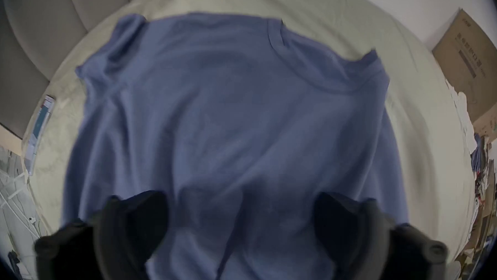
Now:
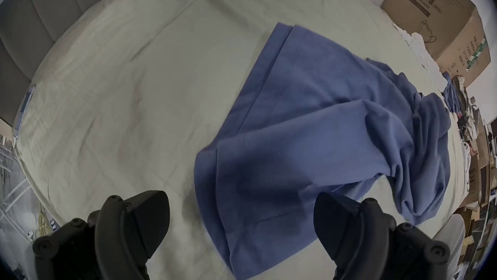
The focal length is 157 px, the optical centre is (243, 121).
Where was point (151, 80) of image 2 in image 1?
hidden
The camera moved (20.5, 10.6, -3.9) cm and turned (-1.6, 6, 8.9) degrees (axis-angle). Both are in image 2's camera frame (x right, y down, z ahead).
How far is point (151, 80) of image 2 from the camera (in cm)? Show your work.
Same point in image 1: hidden, so can't triangulate
Depth by eye ≈ 15.9 cm
